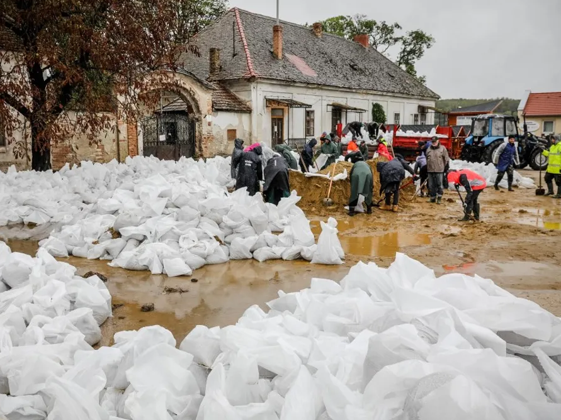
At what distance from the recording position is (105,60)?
933cm

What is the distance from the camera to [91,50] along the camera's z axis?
918 cm

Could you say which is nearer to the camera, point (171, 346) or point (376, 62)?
point (171, 346)

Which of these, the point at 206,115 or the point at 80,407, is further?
the point at 206,115

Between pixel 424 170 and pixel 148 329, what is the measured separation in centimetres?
931

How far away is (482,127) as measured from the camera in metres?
16.4

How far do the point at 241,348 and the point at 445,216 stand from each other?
726 cm

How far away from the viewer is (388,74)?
100 ft

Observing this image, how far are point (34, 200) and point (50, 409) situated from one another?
6.46m

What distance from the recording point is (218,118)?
62.8ft

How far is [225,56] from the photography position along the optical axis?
21.9 m

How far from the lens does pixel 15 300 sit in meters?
3.52

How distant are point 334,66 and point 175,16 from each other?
16924 millimetres

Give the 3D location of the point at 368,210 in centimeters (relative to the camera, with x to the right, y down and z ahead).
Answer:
(173, 2, 920)

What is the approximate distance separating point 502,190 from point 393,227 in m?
5.80

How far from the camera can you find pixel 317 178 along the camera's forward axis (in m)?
9.84

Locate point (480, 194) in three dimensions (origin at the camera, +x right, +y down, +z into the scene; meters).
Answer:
(4.95, -0.38, 11.61)

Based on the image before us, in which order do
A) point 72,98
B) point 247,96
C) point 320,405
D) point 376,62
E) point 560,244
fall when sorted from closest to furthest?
point 320,405 < point 560,244 < point 72,98 < point 247,96 < point 376,62

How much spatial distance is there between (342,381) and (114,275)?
3864mm

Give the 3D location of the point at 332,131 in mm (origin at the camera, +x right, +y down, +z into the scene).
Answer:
(2789, -4217, 24965)

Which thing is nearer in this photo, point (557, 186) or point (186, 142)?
point (557, 186)

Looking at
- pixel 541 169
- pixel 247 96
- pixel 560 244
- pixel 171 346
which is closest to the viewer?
pixel 171 346

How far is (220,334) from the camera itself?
2771 millimetres
